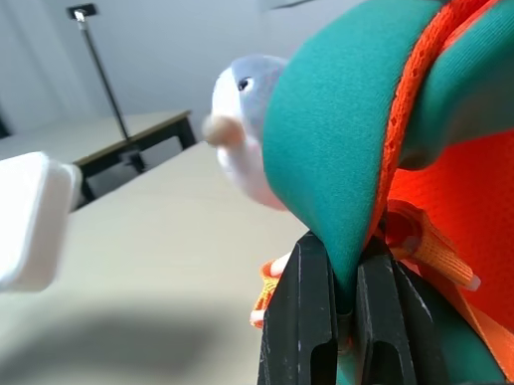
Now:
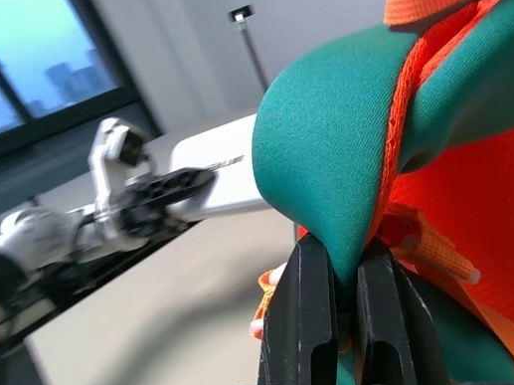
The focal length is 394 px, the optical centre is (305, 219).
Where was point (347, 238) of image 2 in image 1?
moved
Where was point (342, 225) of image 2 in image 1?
moved
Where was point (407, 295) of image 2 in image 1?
on the gripper
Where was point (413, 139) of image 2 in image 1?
on the gripper
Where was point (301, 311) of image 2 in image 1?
on the gripper
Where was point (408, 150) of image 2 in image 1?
on the gripper
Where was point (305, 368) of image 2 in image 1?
on the gripper
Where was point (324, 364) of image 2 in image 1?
on the gripper
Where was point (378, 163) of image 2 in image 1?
moved
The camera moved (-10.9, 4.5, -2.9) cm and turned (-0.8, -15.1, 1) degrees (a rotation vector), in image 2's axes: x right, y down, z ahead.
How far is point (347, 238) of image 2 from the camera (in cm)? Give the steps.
Match in image 1: it moved, so can't triangulate
Depth by eye ≈ 9.7 cm
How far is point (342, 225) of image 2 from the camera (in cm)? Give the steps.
Match in image 1: it moved, so can't triangulate
Depth by eye ≈ 9.7 cm
